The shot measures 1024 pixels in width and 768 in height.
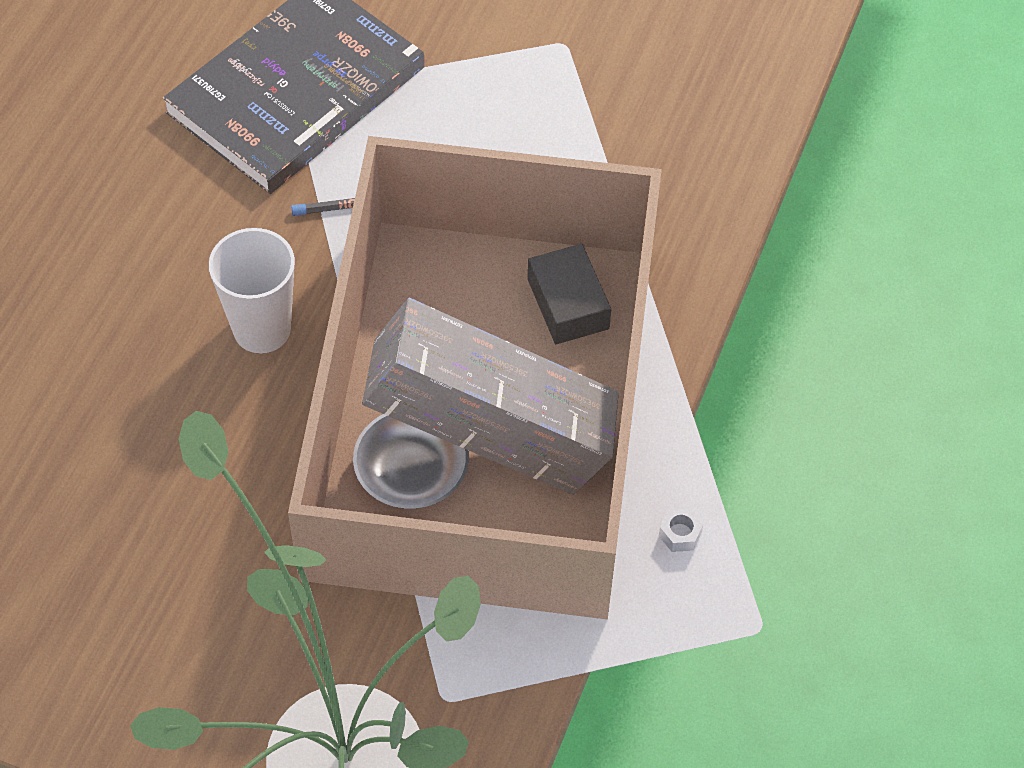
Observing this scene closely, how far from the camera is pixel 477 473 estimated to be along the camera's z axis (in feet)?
6.01

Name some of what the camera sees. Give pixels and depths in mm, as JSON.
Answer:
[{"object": "cup", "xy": [255, 274], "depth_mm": 1883}, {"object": "bowl", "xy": [407, 464], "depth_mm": 1830}]

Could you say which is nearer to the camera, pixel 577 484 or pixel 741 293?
pixel 577 484

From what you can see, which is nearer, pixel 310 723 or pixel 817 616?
pixel 310 723

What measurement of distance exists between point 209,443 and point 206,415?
0.071ft

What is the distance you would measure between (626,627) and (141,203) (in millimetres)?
616

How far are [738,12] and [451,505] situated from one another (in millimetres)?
625

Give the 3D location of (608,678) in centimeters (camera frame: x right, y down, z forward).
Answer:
(11.2, 34.3, 247.7)

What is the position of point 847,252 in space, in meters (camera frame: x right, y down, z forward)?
(0.442, -0.173, 2.800)

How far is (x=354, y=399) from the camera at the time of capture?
6.128 ft

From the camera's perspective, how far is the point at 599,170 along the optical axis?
1.86 m

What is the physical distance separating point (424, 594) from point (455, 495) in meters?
0.10

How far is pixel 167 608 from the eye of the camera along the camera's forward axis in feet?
5.79

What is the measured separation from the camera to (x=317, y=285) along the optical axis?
193.5cm

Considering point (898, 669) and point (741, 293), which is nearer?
point (741, 293)

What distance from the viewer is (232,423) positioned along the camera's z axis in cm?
185.7

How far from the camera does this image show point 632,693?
97.14 inches

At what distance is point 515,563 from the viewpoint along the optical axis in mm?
1698
